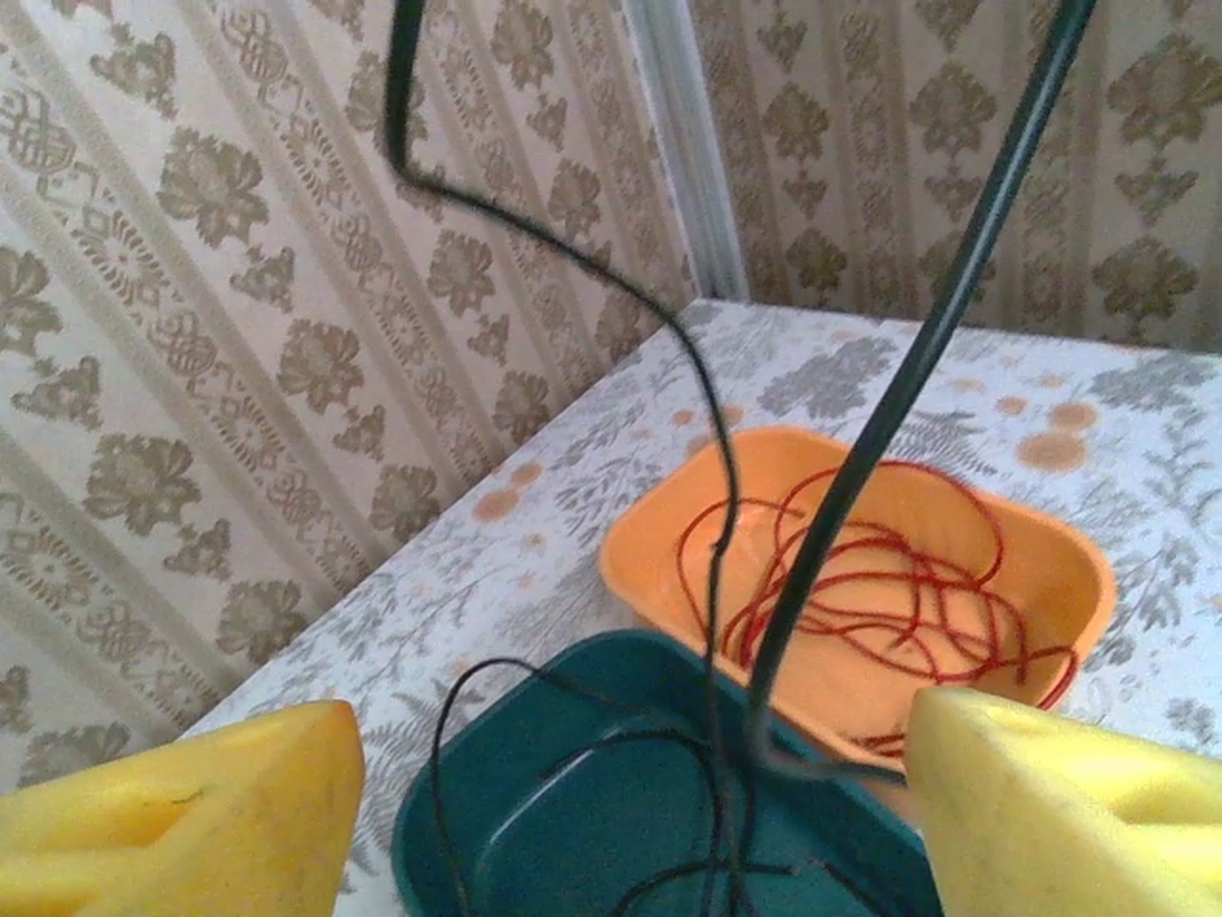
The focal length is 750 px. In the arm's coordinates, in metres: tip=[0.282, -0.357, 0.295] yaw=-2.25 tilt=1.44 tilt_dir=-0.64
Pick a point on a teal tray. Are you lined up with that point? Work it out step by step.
Teal tray: pixel (535, 822)
Spot straight below the gripper: below the picture
Offset right in the picture ≈ -0.127 m
Offset up in the picture ≈ 0.154 m
Picture right, in the arm's axes = (cos(yaw), sin(yaw)) = (cos(-2.25), sin(-2.25)) = (-0.628, -0.778)
Picture up, in the arm's axes = (-sin(yaw), cos(yaw)) = (0.778, -0.628)
Move = offset right · picture right + offset up · picture up = -0.127 · (-0.628, -0.778) + 0.154 · (0.778, -0.628) = (0.200, 0.002) m
Goal = tip + move = (0.282, -0.357) + (0.200, 0.002) = (0.482, -0.355) m
Length of the move = √(0.200² + 0.002²) = 0.200 m
Lined up (within 0.02 m)? 0.200 ≥ 0.02, so no
